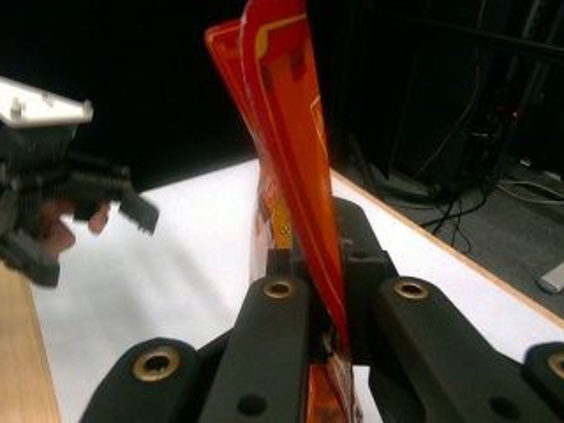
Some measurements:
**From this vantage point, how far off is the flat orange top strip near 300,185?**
66 mm

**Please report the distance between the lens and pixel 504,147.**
1561 mm

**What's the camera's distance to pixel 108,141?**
1055 mm

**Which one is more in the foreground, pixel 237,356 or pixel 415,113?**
pixel 237,356

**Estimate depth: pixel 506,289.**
498 mm

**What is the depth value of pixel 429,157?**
1645 mm

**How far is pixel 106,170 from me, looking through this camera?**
349 mm

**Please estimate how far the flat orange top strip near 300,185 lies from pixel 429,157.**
1716 mm

